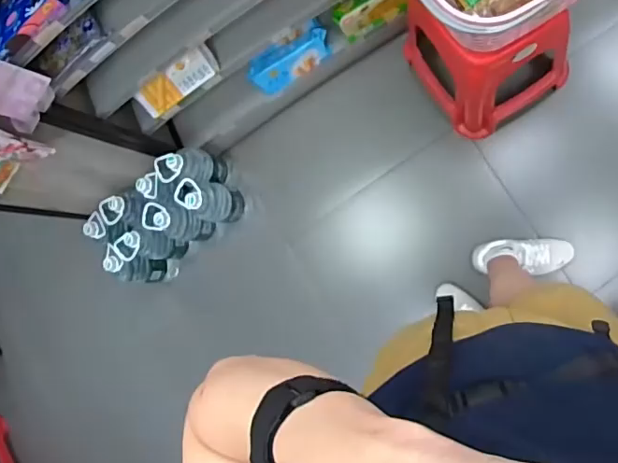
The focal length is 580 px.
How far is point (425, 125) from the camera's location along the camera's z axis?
1.55m

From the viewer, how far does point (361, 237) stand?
5.278 ft

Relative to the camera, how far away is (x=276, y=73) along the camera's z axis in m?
1.46

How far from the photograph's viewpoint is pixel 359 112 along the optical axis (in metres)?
1.58

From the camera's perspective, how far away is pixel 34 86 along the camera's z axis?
0.93 metres

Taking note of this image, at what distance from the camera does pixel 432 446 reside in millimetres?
222

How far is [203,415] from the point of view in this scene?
390 millimetres

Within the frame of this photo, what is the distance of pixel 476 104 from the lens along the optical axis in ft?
4.16

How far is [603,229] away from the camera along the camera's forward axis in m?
1.60

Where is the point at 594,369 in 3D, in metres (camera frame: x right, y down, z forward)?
(0.256, 0.137, 0.482)
